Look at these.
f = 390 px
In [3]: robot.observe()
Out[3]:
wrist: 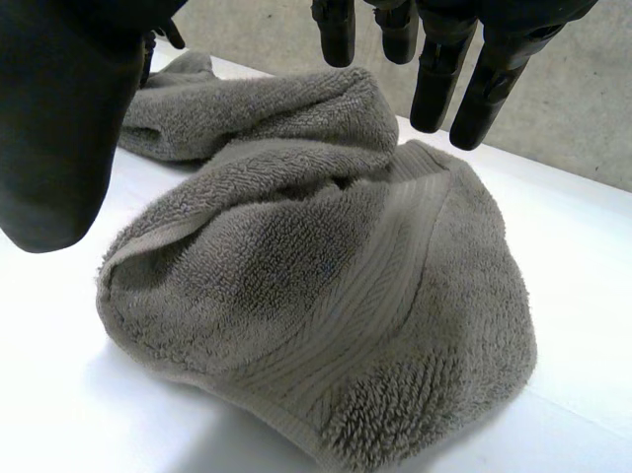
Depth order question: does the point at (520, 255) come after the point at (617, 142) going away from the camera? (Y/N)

N

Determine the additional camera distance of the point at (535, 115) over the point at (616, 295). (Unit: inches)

10.1 in

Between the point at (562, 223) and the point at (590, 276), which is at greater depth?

the point at (562, 223)

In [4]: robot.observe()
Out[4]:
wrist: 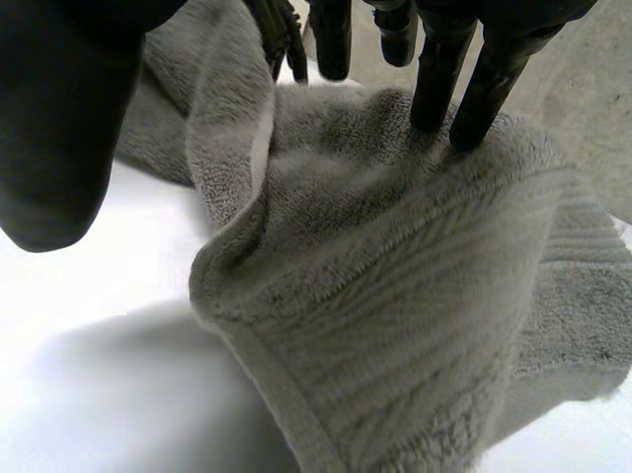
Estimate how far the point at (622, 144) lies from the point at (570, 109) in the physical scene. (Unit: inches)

3.6 in

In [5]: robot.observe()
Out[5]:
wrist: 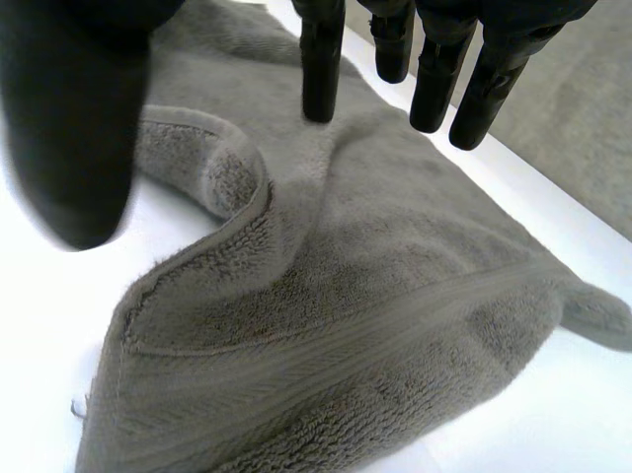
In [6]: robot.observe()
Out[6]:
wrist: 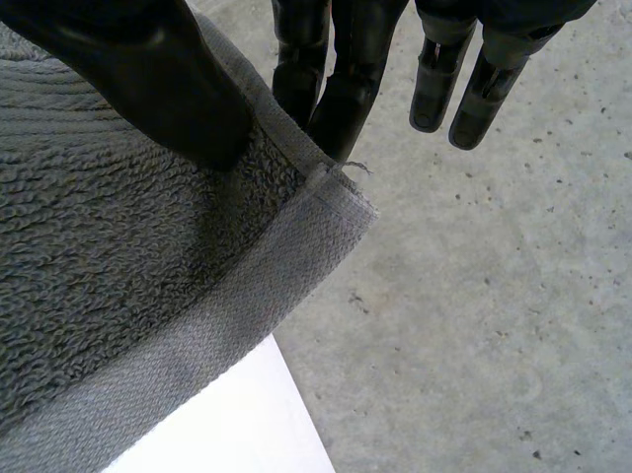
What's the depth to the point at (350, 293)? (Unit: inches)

17.8 in

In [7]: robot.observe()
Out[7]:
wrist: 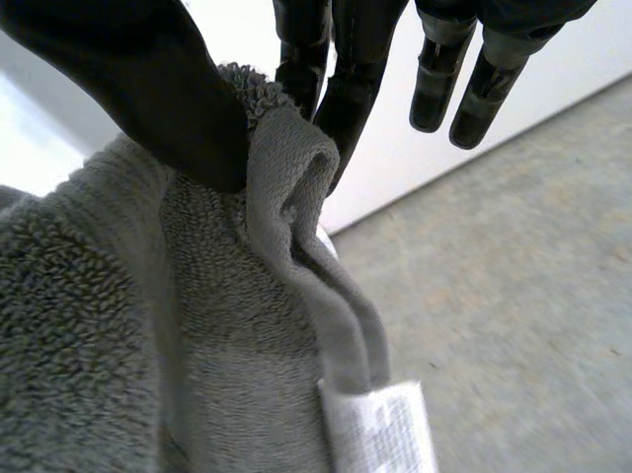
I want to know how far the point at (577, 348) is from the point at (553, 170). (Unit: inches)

13.1 in

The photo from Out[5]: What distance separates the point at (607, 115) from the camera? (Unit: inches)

21.6 in

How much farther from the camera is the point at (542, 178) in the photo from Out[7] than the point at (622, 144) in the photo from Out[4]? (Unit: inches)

4.1 in

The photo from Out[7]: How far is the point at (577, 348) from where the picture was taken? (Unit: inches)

20.0 in

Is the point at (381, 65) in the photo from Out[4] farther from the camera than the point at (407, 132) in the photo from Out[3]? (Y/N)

Y

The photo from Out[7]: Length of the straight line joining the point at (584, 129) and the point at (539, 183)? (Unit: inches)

5.4 in

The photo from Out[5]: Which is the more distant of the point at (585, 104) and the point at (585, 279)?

the point at (585, 104)

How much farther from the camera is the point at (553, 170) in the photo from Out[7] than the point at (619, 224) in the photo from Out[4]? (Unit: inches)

4.1 in

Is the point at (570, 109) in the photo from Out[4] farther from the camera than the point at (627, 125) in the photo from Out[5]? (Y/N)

Y

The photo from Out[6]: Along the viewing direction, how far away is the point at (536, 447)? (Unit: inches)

16.3 in

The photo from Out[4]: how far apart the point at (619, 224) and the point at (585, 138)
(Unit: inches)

5.7 in

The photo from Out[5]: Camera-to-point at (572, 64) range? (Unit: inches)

22.6 in

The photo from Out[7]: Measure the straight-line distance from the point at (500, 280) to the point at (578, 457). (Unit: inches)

10.0 in

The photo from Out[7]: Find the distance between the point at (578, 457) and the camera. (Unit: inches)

17.5 in

